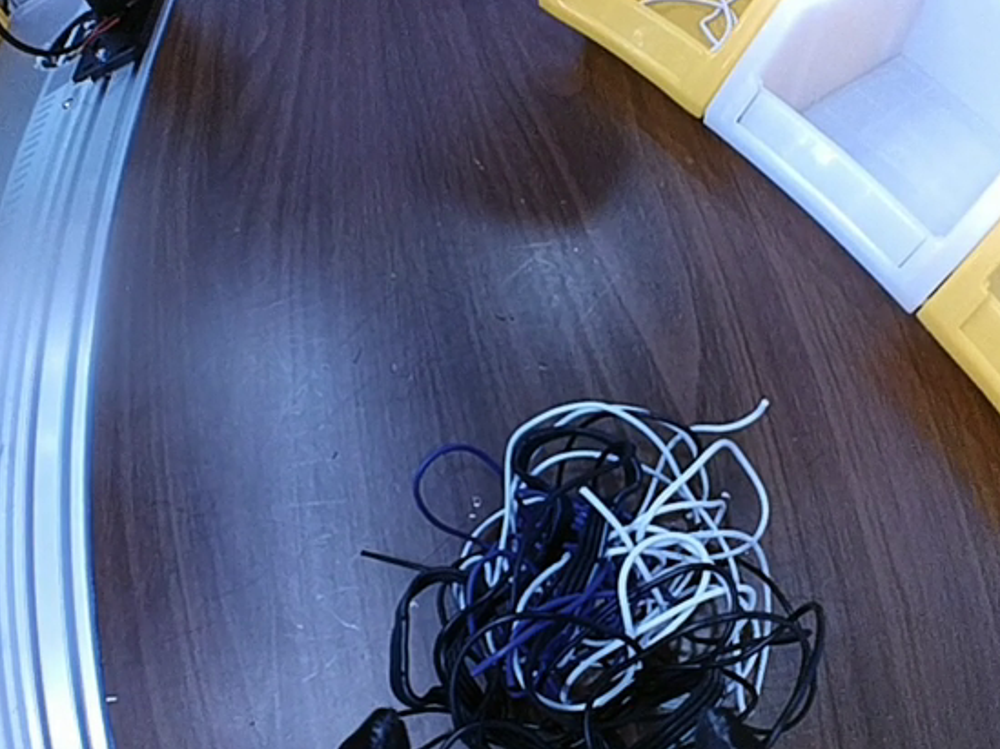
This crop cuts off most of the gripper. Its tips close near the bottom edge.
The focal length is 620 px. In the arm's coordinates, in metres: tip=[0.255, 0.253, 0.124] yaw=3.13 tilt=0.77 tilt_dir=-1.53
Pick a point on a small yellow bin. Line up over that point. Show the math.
Small yellow bin: pixel (660, 39)
Where the gripper would land: (562, 706)
Error right in the picture ≈ 0.051 m
Error up in the picture ≈ 0.261 m
Picture right, in the arm's axes = (cos(yaw), sin(yaw)) = (cos(3.13), sin(3.13)) = (-1.000, 0.012)
Picture up, in the arm's axes = (-sin(yaw), cos(yaw)) = (-0.012, -1.000)
Move = error right × picture right + error up × picture up = 0.051 × (-1.000, 0.012) + 0.261 × (-0.012, -1.000) = (-0.054, -0.260) m
Target = tip + move = (0.255, 0.253) + (-0.054, -0.260) = (0.201, -0.007) m
Length of the move = √((-0.054)² + (-0.260)²) = 0.266 m
Lined up to begin with (within 0.02 m)? 0.266 ≥ 0.02, so no
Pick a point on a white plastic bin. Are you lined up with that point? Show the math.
White plastic bin: pixel (902, 106)
Where the gripper would land: (562, 706)
Error right in the picture ≈ 0.191 m
Error up in the picture ≈ 0.267 m
Picture right, in the arm's axes = (cos(yaw), sin(yaw)) = (cos(3.13), sin(3.13)) = (-1.000, 0.012)
Picture up, in the arm's axes = (-sin(yaw), cos(yaw)) = (-0.012, -1.000)
Move = error right × picture right + error up × picture up = 0.191 × (-1.000, 0.012) + 0.267 × (-0.012, -1.000) = (-0.194, -0.265) m
Target = tip + move = (0.255, 0.253) + (-0.194, -0.265) = (0.061, -0.012) m
Length of the move = √((-0.194)² + (-0.265)²) = 0.328 m
Lined up (within 0.02 m)? 0.328 ≥ 0.02, so no
